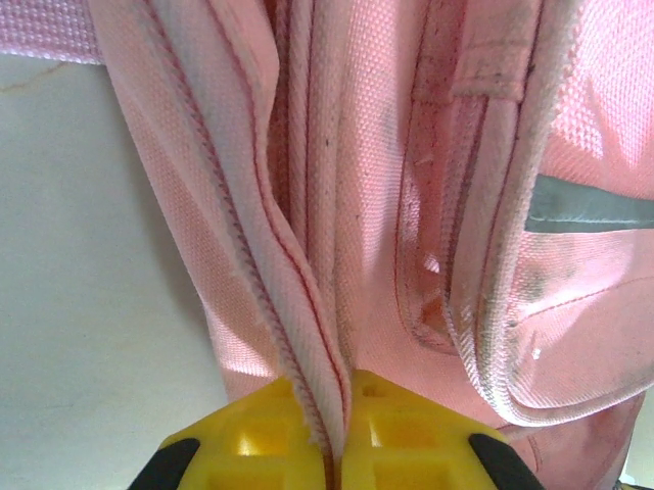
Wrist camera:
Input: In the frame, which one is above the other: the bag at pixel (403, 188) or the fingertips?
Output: The bag at pixel (403, 188) appears above the fingertips in the frame.
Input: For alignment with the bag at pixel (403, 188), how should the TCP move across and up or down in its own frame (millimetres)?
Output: Move the gripper 17 millimetres to the right and 42 millimetres up.
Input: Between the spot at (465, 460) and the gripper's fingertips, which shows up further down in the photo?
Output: The spot at (465, 460) is further down in the photo.
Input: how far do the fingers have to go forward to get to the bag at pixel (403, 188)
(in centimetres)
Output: Estimated 2.6 centimetres.
